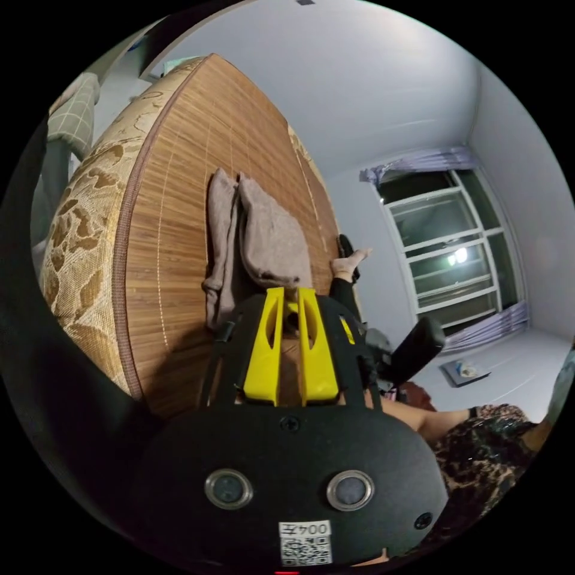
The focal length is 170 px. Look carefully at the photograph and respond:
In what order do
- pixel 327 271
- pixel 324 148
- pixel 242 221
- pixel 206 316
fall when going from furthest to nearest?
pixel 324 148 → pixel 327 271 → pixel 242 221 → pixel 206 316

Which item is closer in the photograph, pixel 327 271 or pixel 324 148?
pixel 327 271

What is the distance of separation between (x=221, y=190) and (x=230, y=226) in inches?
2.80

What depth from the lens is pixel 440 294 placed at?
1963mm

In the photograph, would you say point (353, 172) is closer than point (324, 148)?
No

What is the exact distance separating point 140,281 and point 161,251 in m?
0.043

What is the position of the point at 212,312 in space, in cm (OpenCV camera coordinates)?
(-9.8, 2.6, 20.3)

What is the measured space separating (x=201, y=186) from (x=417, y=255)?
9.314 feet

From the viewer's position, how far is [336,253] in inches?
46.88

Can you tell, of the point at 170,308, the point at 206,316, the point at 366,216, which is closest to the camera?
the point at 170,308

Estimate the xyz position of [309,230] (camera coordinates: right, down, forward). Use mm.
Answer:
(87, -269, 697)

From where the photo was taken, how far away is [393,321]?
224.1cm

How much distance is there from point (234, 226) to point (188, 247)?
8.7cm

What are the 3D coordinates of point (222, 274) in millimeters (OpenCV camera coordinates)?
(-90, -24, 217)

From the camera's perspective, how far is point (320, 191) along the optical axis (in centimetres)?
126.1

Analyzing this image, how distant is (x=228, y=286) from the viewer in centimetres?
22.1

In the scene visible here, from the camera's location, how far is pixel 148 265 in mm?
141

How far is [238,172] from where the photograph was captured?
324 mm

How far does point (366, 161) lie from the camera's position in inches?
84.71

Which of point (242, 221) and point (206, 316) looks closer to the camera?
point (206, 316)

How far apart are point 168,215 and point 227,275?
114mm

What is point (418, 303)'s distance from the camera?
7.019 feet

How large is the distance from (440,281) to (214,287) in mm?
2987
